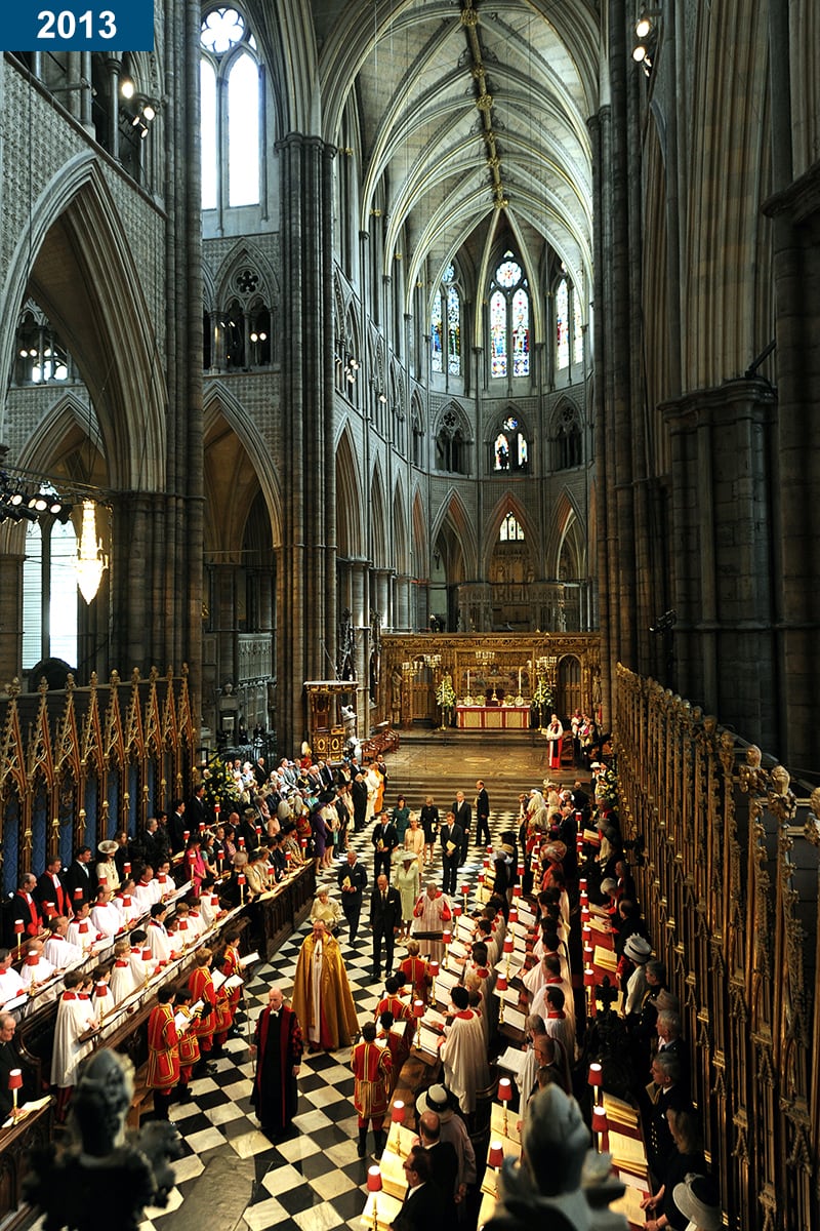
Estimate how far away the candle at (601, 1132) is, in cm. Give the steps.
Edges: (598, 1106), (601, 1152)
True size: about 26.7 cm
Size in the image = sqrt((601 - 598)^2 + (1152 - 1106)^2) = 46 px
Focal length: about 850 px
Depth = focal length * true size / size in the image = 850 * 26.7 / 46 = 493.4 cm
